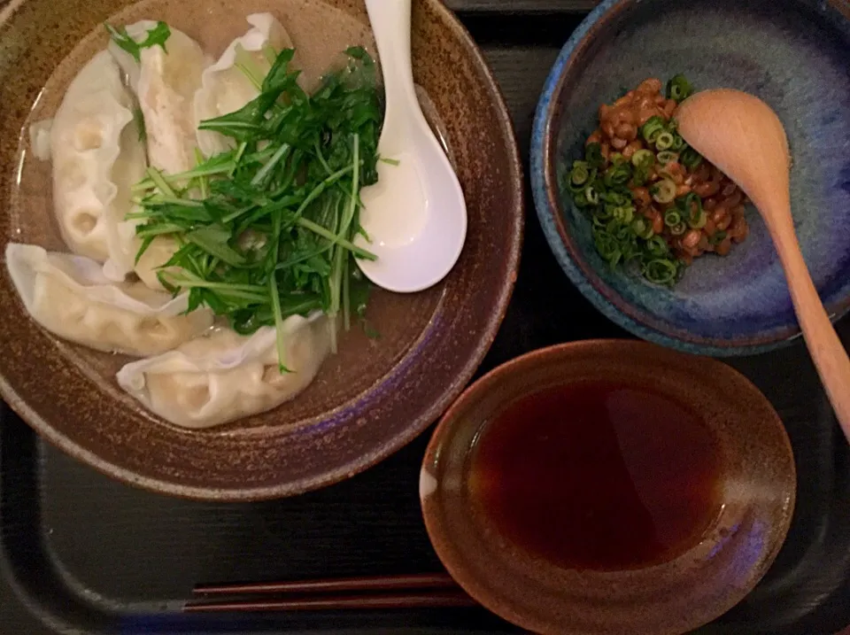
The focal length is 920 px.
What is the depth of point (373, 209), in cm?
37.8
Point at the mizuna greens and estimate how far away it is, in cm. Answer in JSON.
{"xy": [274, 201], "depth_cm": 35.9}
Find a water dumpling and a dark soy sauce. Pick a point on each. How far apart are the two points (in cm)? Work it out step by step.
Water dumpling: pixel (96, 162), depth ≈ 37.2 cm
Dark soy sauce: pixel (598, 476), depth ≈ 39.6 cm
Offset across the image ≈ 24.6 cm
Depth offset = 39.6 - 37.2 = 2.4 cm
Total distance = √(offset across the image² + depth offset²) = √(24.6² + 2.4²) = 24.7 cm
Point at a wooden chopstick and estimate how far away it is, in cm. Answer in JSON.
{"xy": [340, 601], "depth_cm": 38.0}
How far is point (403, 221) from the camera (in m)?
0.376
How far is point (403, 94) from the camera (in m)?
0.362
